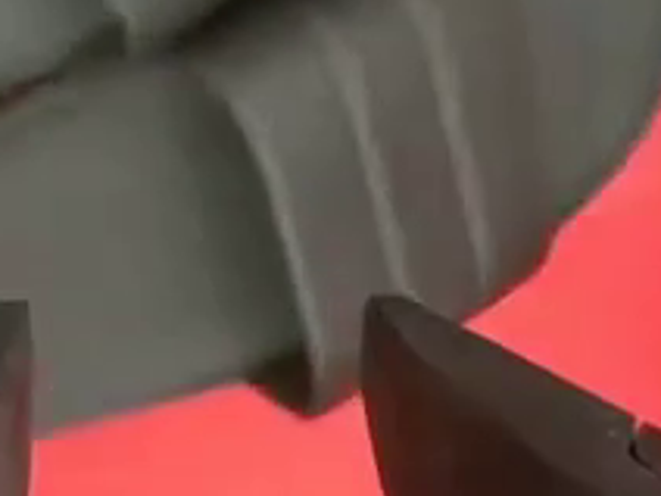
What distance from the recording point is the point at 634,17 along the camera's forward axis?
26.2cm

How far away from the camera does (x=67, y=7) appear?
0.690ft

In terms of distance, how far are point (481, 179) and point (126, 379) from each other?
3.79 inches

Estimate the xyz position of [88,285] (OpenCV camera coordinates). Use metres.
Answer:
(-0.057, 0.009, 0.234)

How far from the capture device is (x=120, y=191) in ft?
0.750

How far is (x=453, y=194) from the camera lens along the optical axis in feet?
0.764

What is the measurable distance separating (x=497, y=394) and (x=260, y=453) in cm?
23.7

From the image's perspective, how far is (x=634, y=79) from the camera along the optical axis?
0.269 m

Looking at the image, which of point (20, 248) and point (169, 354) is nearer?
point (20, 248)

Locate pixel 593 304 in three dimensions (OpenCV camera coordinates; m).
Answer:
(0.077, 0.016, 0.334)

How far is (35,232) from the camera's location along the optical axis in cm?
22.4

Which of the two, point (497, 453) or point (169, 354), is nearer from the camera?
point (497, 453)

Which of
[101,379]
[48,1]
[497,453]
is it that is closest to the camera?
[497,453]

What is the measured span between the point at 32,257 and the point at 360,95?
0.269 feet

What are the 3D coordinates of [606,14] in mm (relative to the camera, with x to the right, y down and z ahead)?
(64, -56, 256)

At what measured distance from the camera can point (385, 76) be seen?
8.45 inches

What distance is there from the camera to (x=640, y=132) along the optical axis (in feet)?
0.906

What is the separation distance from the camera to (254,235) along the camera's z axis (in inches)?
9.68

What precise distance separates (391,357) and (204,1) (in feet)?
0.394

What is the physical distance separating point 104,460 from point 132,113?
0.120 m

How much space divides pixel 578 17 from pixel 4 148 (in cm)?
13.8

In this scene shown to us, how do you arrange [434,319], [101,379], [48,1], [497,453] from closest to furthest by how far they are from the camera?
[497,453] → [434,319] → [48,1] → [101,379]
